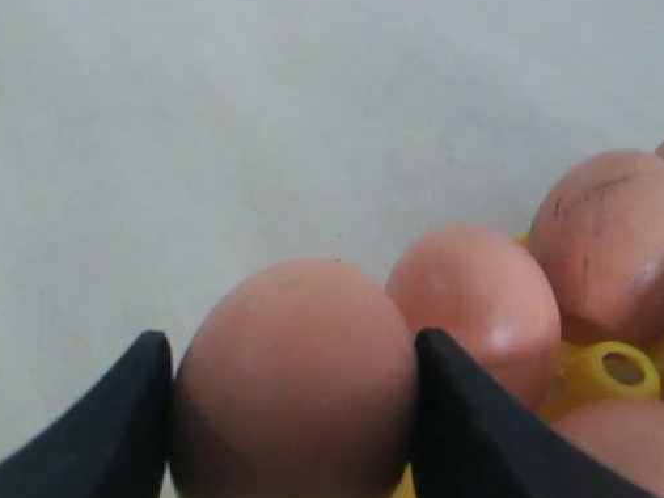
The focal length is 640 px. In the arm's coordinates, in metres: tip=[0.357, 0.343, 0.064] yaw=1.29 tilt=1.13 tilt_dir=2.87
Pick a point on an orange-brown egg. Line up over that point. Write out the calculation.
Orange-brown egg: at (290, 442)
Going straight down, the gripper lands at: (293, 376)
Error right in the picture ≈ -0.001 m
Error up in the picture ≈ -0.023 m
Picture right, in the arm's axes = (cos(yaw), sin(yaw)) = (cos(1.29), sin(1.29)) = (0.277, 0.961)
Picture up, in the arm's axes = (-sin(yaw), cos(yaw)) = (-0.961, 0.277)
Move = error right × picture right + error up × picture up = -0.001 × (0.277, 0.961) + (-0.023) × (-0.961, 0.277) = (0.022, -0.007) m
Goal = tip + move = (0.357, 0.343) + (0.022, -0.007) = (0.379, 0.336) m
Length of the move = √(0.022² + (-0.007)²) = 0.023 m
Lined up to begin with (within 0.02 m)? 0.023 ≥ 0.02, so no
